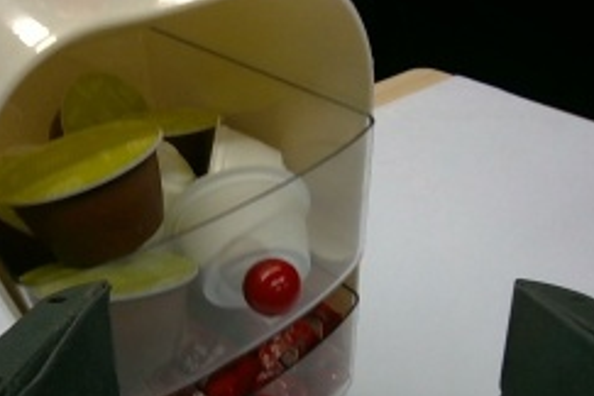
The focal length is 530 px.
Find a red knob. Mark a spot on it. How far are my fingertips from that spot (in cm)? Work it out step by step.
Where the fingertips would meet: at (314, 306), depth ≈ 11.4 cm
Red knob: at (272, 284), depth ≈ 15.0 cm
Ahead = object depth - fingertip depth = 15.0 - 11.4 = 3.6 cm
Right of the fingertips ≈ -0.9 cm
Down from the fingertips ≈ -0.4 cm
Total distance = sqrt(ahead^2 + right^2 + down^2) = sqrt(3.6^2 + (-0.9)^2 + (-0.4)^2) = 3.7 cm
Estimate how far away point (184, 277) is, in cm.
15.3
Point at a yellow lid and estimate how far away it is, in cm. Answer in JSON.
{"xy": [86, 187], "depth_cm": 14.2}
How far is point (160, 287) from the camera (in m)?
0.151
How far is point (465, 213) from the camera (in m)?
0.407
